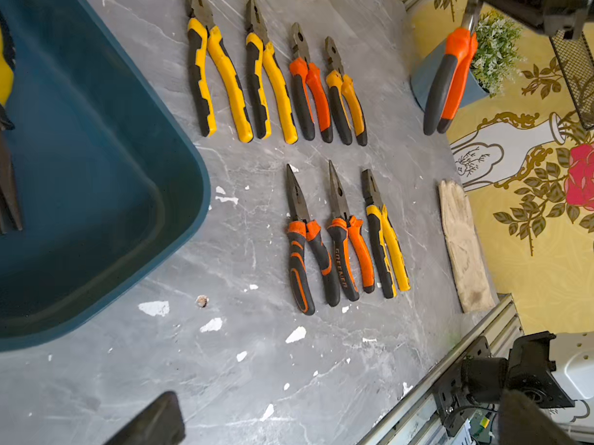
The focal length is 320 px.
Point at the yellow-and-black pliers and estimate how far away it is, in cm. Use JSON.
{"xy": [341, 91], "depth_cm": 49.5}
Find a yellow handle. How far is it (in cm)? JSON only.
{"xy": [215, 42], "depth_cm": 34.3}
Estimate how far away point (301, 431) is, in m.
0.31
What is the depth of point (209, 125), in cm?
31.4
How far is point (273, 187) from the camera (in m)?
0.37
